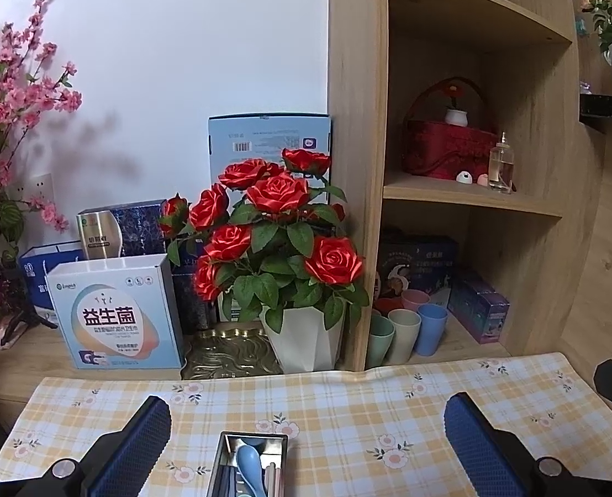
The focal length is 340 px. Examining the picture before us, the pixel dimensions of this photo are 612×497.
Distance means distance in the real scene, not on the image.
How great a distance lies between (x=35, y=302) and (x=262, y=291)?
0.801m

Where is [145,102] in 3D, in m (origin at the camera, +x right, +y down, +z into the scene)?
(-0.397, -0.382, 0.736)

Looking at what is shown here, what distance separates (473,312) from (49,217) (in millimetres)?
1087

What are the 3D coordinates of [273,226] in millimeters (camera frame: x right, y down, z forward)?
(-43, -30, 443)

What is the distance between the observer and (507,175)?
0.590 metres

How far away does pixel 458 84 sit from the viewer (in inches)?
29.60

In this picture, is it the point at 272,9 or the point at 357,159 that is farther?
the point at 272,9

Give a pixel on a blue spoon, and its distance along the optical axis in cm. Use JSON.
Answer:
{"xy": [251, 471], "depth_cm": 38.5}

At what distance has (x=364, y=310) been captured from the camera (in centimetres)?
55.2

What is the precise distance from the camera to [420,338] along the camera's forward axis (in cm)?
69.0

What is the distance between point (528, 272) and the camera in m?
0.651

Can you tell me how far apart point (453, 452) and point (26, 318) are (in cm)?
111.8

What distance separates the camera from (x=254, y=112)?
30.89 inches

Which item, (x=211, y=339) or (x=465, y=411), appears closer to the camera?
(x=465, y=411)

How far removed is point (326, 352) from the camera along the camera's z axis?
0.595 metres

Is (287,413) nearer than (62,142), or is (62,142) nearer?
(287,413)

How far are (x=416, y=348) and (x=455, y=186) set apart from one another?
14.18 inches

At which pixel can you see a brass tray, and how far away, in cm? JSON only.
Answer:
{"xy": [231, 355], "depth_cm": 70.5}

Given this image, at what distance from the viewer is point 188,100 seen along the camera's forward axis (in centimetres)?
75.2

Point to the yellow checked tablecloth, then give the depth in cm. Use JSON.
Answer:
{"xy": [363, 485], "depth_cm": 37.4}
